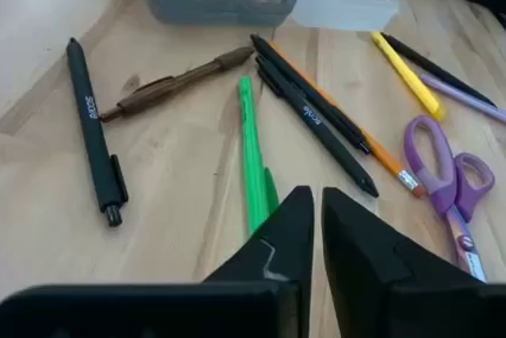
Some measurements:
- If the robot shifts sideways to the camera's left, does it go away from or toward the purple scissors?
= away from
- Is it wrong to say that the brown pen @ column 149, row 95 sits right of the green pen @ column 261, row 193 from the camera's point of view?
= yes
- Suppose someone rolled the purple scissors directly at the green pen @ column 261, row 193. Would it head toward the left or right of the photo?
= left
